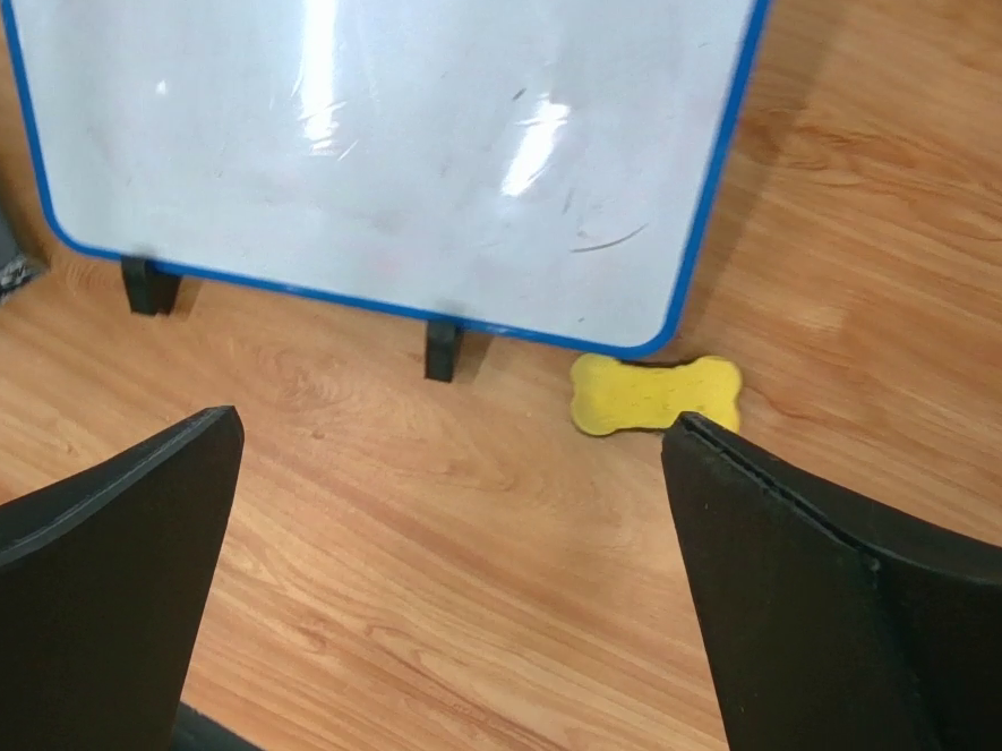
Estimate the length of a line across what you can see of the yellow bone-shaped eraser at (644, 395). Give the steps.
True size ≈ 7.2 cm
Edges: (572, 395), (739, 395)
Size in pixels = 739 - 572 = 167 px
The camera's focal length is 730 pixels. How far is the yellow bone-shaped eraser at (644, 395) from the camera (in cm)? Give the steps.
Distance from the camera = focal length × true size / size in pixels = 730 × 7.2 / 167 = 31.5 cm
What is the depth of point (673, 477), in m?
0.14
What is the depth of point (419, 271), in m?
0.29
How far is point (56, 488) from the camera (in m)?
0.10
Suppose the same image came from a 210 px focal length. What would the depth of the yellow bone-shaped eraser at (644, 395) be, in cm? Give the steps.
Distance from the camera = focal length × true size / size in pixels = 210 × 7.2 / 167 = 9.1 cm
